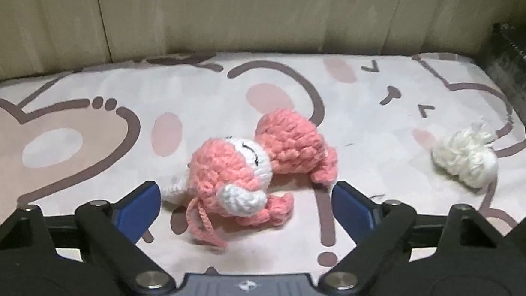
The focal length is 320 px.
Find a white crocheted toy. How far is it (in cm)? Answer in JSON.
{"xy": [465, 155], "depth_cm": 24.1}
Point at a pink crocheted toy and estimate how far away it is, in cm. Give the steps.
Location: (281, 148)
Endpoints: (188, 228), (314, 125)
Span in the image = sqrt((314 - 188)**2 + (228 - 125)**2) = 163 px
True span ~ 11.5 cm
Depth = focal length * true span / span in the image = 320 * 11.5 / 163 = 22.6 cm
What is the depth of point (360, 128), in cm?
30.0
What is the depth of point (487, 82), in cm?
38.2
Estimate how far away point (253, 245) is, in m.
0.210
